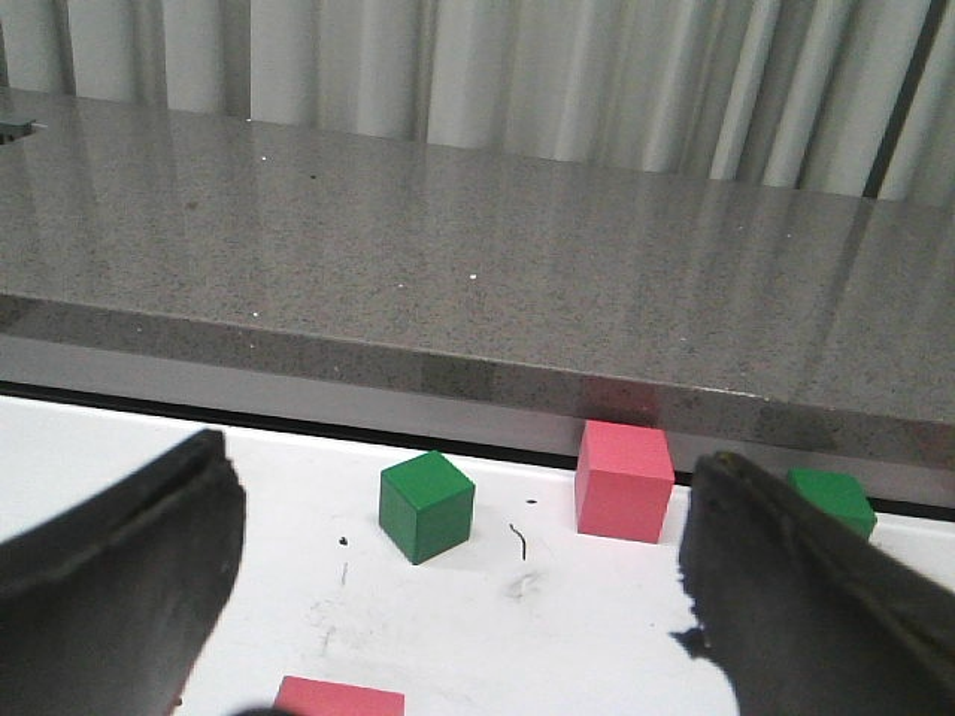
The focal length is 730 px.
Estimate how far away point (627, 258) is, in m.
0.787
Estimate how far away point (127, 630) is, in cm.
8.0
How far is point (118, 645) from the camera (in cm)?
7.8
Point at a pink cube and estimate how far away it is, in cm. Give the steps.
Location: (624, 469)
Endpoints: (616, 538), (632, 427)
Span in the image = sqrt((632 - 616)**2 + (538 - 427)**2) = 112 px
Real span ~ 8.2 cm
Distance from the camera = focal length * real span / span in the image = 730 * 8.2 / 112 = 53.4 cm
